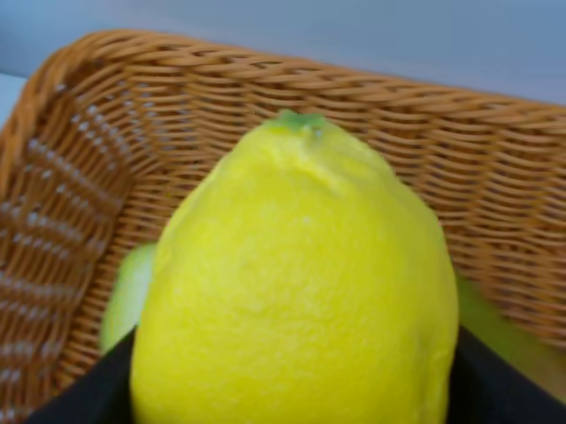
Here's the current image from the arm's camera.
Operator: How much further from the camera does the spot at pixel (13,291) appear to be than the yellow lemon located at (292,283)? Use mm. Tell me briefly.
Robot: Close to 125 mm.
Operator: How much further from the camera does the spot at pixel (422,177) appear to be than the spot at pixel (292,296)? Use mm. Tell me briefly.
Robot: Close to 147 mm.
Operator: How much further from the camera does the spot at pixel (36,307) appear to be than the spot at pixel (292,237)? Use mm. Tell me briefly.
Robot: Close to 134 mm.
